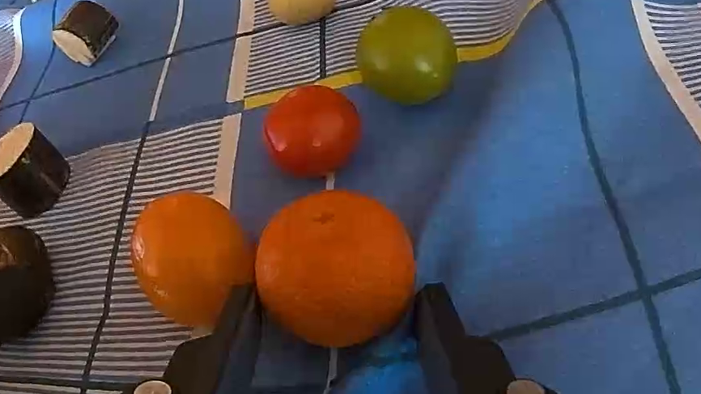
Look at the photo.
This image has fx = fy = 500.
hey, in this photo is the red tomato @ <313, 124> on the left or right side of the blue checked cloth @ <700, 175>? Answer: left
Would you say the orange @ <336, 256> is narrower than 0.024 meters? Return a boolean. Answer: false
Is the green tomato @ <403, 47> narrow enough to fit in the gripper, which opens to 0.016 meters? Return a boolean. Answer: false
